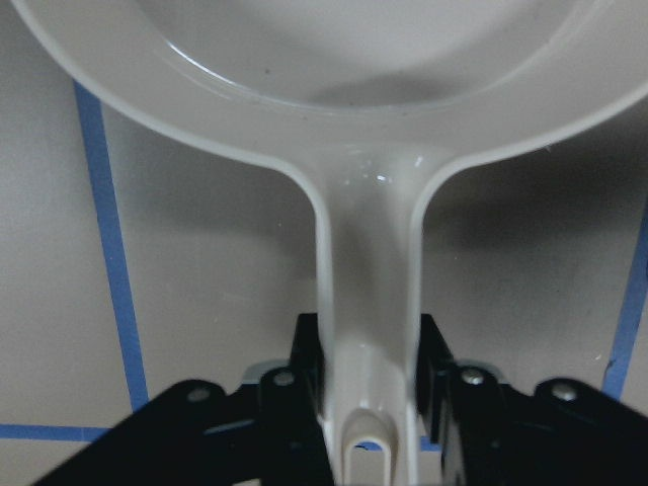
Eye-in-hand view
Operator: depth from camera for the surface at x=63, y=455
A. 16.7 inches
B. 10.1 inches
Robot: B
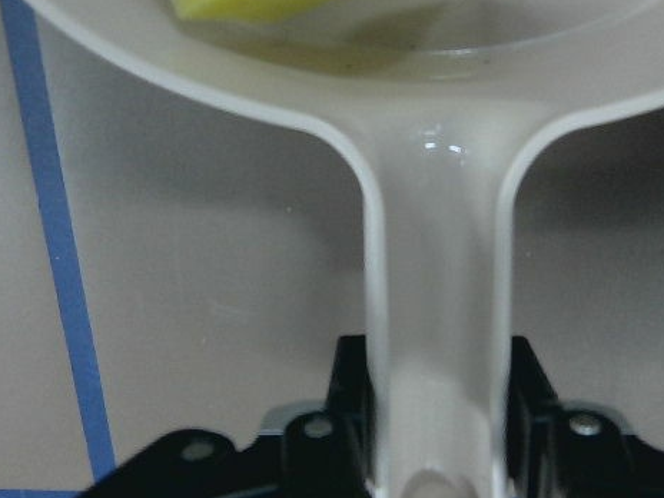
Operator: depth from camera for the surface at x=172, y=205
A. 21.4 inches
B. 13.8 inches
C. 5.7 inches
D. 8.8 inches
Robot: D
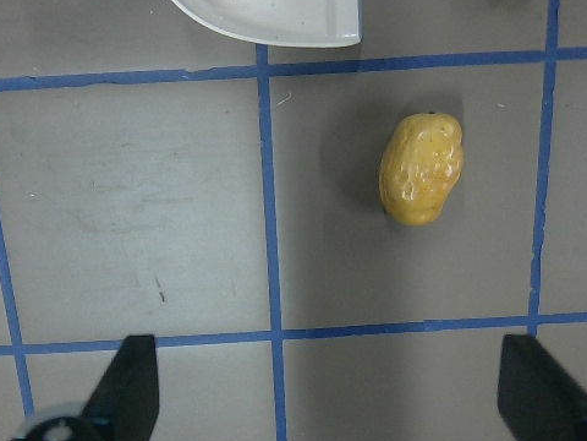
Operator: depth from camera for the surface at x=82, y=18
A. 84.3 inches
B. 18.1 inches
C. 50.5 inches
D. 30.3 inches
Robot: B
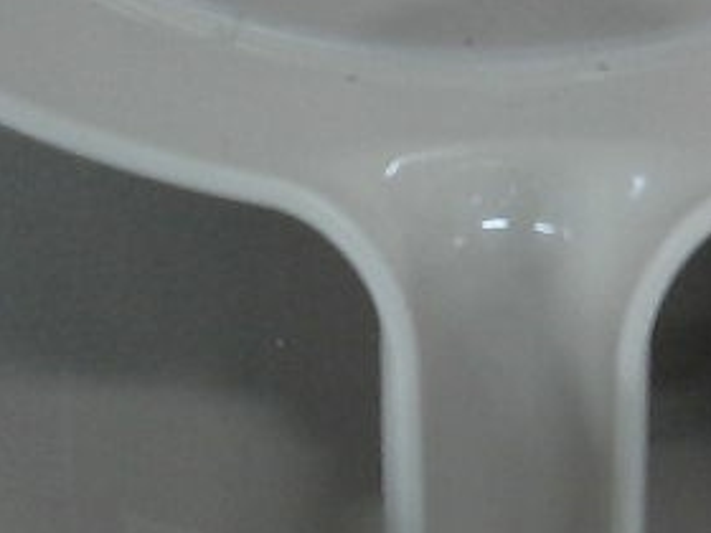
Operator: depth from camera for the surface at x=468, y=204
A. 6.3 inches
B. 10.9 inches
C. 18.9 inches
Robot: A
